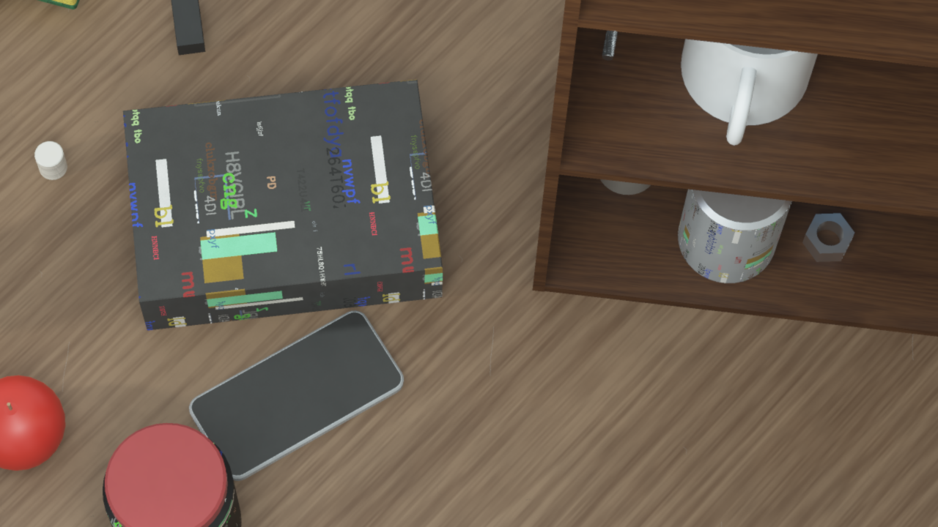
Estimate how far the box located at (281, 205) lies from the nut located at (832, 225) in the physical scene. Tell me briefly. 0.41 m
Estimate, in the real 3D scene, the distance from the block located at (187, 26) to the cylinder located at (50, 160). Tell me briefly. Straight line: 0.15 m.
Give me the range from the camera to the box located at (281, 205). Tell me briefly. Somewhere near 1.86 m.
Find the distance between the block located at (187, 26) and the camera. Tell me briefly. I'd estimate 1.96 m.
